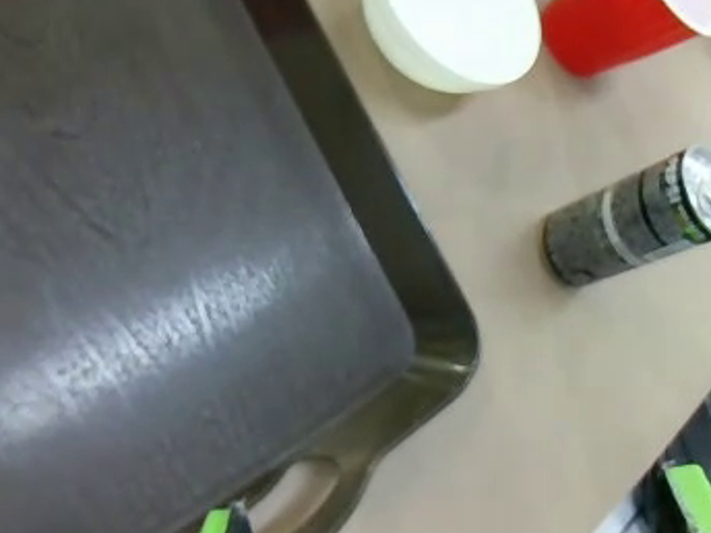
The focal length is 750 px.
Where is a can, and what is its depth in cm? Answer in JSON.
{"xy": [676, 205], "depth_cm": 36.7}
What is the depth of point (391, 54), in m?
0.398
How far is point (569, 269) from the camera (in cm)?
44.5
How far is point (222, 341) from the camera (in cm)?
31.3
